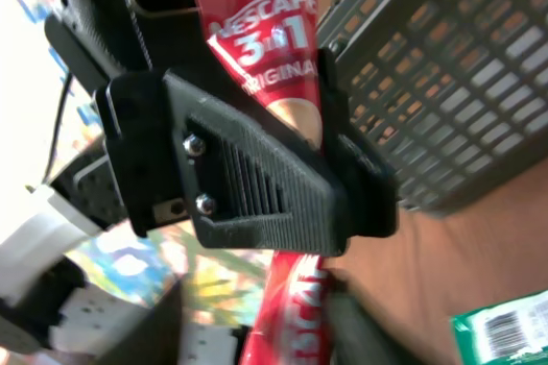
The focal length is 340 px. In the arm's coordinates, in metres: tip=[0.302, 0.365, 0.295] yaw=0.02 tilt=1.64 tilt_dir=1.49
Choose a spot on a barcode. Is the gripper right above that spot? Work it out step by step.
Barcode: pixel (506, 337)
Going straight down, the gripper lands: below the image
Offset right in the image ≈ -0.005 m
Offset up in the image ≈ 0.164 m
Image right, in the arm's axes = (cos(yaw), sin(yaw)) = (cos(0.02), sin(0.02)) = (1.000, 0.020)
Image up, in the arm's axes = (-sin(yaw), cos(yaw)) = (-0.020, 1.000)
Move = offset right × image right + offset up × image up = -0.005 × (1.000, 0.020) + 0.164 × (-0.020, 1.000) = (-0.008, 0.164) m
Target = tip + move = (0.302, 0.365) + (-0.008, 0.164) = (0.294, 0.529) m
Distance to move = √((-0.008)² + 0.164²) = 0.164 m
Lined up (within 0.02 m)? 0.164 ≥ 0.02, so no
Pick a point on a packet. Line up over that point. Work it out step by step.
Packet: pixel (529, 330)
Going straight down, the gripper lands: below the image
Offset right in the image ≈ 0.014 m
Offset up in the image ≈ 0.157 m
Image right, in the arm's axes = (cos(yaw), sin(yaw)) = (cos(0.02), sin(0.02)) = (1.000, 0.020)
Image up, in the arm's axes = (-sin(yaw), cos(yaw)) = (-0.020, 1.000)
Move = offset right × image right + offset up × image up = 0.014 × (1.000, 0.020) + 0.157 × (-0.020, 1.000) = (0.011, 0.157) m
Target = tip + move = (0.302, 0.365) + (0.011, 0.157) = (0.313, 0.522) m
Distance to move = √(0.011² + 0.157²) = 0.157 m
Lined up already (within 0.02 m)? 0.157 ≥ 0.02, so no
